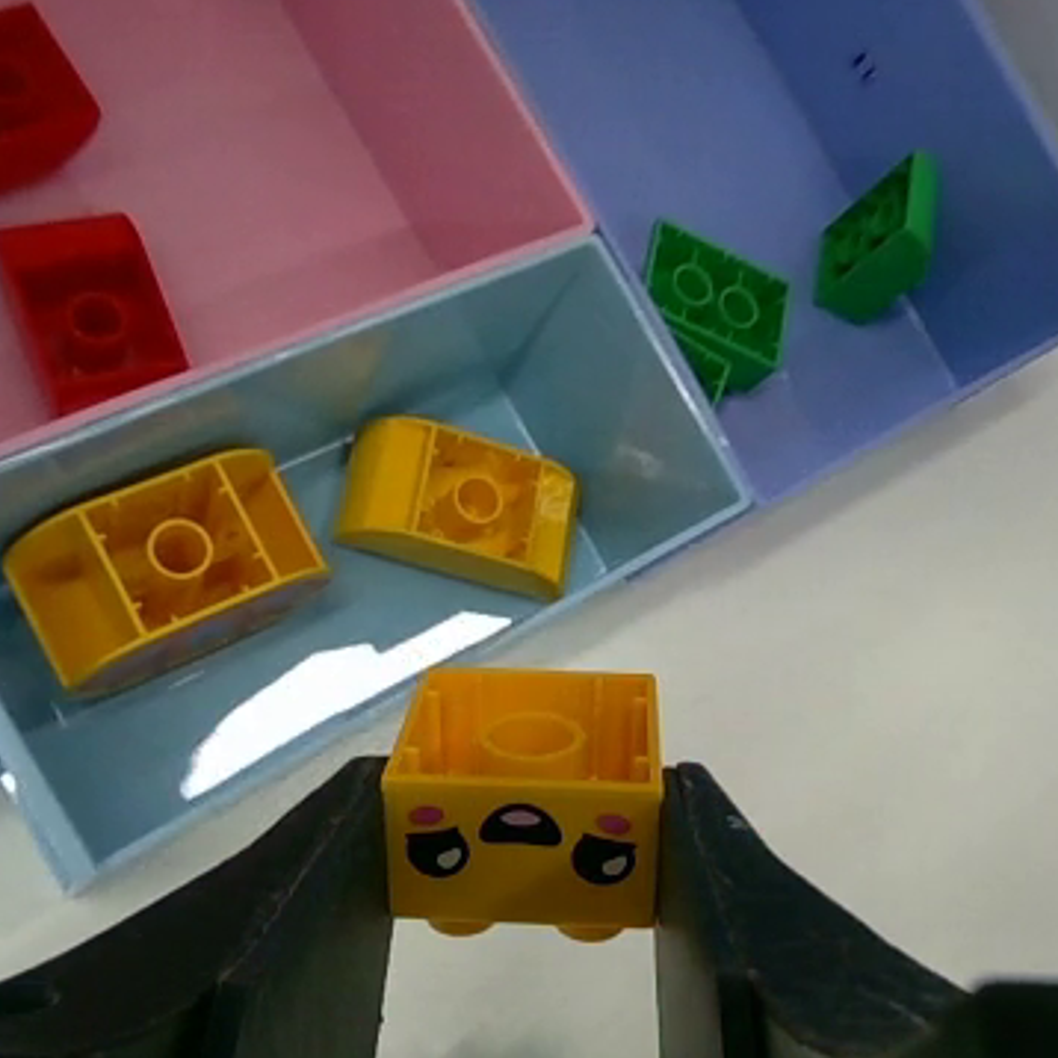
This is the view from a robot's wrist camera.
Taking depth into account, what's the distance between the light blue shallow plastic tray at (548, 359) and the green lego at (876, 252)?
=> ~4.9 inches
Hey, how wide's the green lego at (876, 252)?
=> ~1.9 inches
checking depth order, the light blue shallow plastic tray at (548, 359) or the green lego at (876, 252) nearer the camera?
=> the light blue shallow plastic tray
